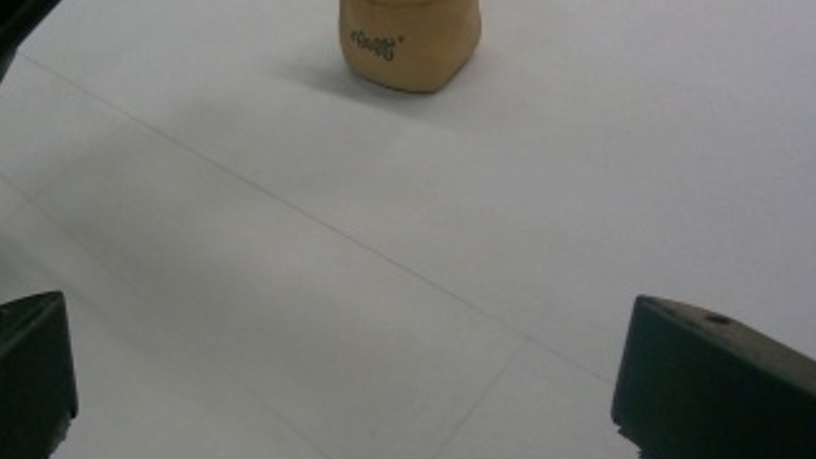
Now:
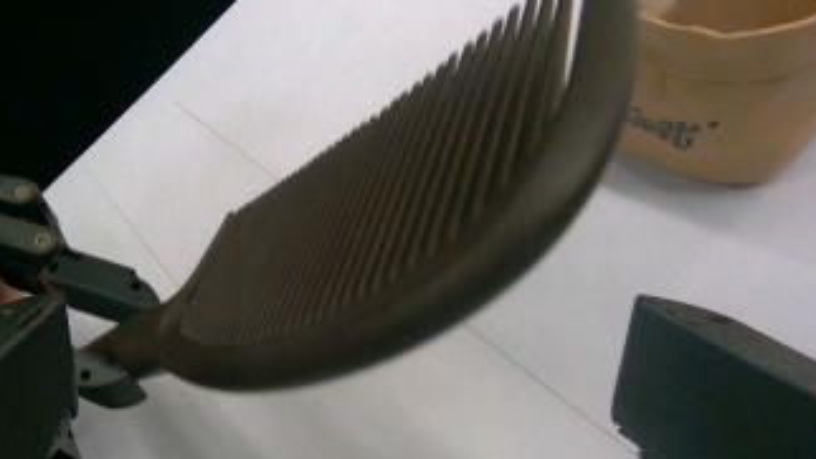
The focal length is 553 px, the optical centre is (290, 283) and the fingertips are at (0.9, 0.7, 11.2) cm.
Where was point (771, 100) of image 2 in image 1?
[428, 18]
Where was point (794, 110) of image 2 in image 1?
[441, 31]
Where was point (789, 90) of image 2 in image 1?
[436, 11]
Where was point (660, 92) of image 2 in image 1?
[370, 17]
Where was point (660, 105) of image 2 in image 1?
[372, 27]
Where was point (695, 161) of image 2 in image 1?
[397, 72]
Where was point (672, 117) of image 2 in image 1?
[380, 36]
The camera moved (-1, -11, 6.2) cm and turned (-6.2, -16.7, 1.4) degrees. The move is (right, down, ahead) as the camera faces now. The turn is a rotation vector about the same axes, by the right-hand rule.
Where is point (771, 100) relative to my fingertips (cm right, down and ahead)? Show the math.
Match in image 1: (428, 18)
Lens distortion: small
Without the rotation = (428, 18) rotated by (6.2, 16.7, -1.4) degrees = (626, -109)
Disparity in y = -109 − 100 = -209 px
Pixels from centre = -109 − 283 = -392 px
Depth = (focal length × move down − pixels from centre × move ahead) ÷ disparity = (553 × (-11) − (-392) × 6.2) ÷ (-209) = (-6083 − (-2430.4)) ÷ (-209) = -3652.6 ÷ (-209) = 17.5 cm
Right of the camera ≈ 15.4 cm
Down from the camera ≈ -5.9 cm
From the fingertips = (right, down, depth) − fingertips = (15.4, -5.9, 17.5) − (0.9, 0.7, 11.2) = (14.5, -6.6, 6.3) cm
Between the fingers? no
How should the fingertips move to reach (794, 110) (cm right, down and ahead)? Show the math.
Match in image 1: (441, 31)
Lens distortion: small
Without the rotation = (441, 31) rotated by (6.2, 16.7, -1.4) degrees = (644, -95)
Disparity in y = -95 − 110 = -205 px
Pixels from centre = -95 − 283 = -378 px
Depth = (focal length × move down − pixels from centre × move ahead) ÷ disparity = (553 × (-11) − (-378) × 6.2) ÷ (-205) = (-6083 − (-2343.6)) ÷ (-205) = -3739.4 ÷ (-205) = 18.2 cm
Right of the camera = (x − centre x) × depth ÷ focal length = (794 − 290) × 18.2 ÷ 553 = 16.6 cm
Down from the camera = (y − centre y) × depth ÷ focal length = (110 − 283) × 18.2 ÷ 553 = -5.7 cm
From the fingertips = (right, down, depth) − fingertips = (16.6, -5.7, 18.2) − (0.9, 0.7, 11.2) = (15.7, -6.4, 7.0) cm
Between the fingers? no
